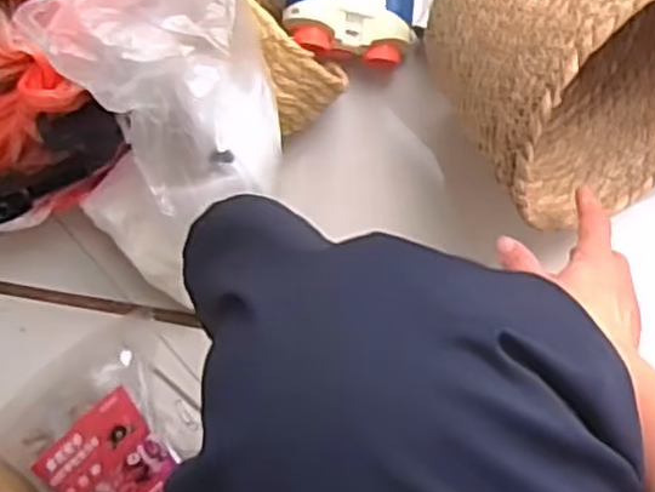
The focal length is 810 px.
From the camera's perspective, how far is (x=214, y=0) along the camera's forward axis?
51.3 centimetres

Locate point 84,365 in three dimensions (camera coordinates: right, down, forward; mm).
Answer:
(-201, 98, 707)

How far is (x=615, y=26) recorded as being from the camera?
1.479ft

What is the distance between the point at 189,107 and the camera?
1.720ft

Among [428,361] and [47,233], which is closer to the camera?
[428,361]

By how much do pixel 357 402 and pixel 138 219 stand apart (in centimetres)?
39.6

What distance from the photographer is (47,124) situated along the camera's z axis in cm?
59.6

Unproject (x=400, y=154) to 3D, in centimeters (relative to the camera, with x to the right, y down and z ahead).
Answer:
(6.5, -8.0, 70.6)

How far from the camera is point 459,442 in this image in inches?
10.68

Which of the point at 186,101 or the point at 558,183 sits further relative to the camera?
the point at 558,183

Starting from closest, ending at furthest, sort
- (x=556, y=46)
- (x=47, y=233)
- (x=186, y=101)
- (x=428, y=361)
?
(x=428, y=361) → (x=556, y=46) → (x=186, y=101) → (x=47, y=233)

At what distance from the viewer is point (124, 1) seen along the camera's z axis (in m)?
0.479

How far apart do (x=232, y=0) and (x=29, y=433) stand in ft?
1.266

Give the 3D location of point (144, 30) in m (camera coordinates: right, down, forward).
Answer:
(-0.109, -0.129, 0.488)

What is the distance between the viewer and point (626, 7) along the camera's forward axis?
0.447 meters

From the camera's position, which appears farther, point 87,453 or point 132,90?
point 87,453

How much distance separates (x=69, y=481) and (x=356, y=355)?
443mm

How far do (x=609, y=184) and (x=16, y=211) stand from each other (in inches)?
17.83

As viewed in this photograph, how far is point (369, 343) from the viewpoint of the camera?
0.269m

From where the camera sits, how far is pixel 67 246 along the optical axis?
68.7 cm

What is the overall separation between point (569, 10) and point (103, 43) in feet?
0.902

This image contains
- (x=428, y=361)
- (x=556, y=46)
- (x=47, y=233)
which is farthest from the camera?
(x=47, y=233)

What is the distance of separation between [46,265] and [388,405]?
19.60 inches
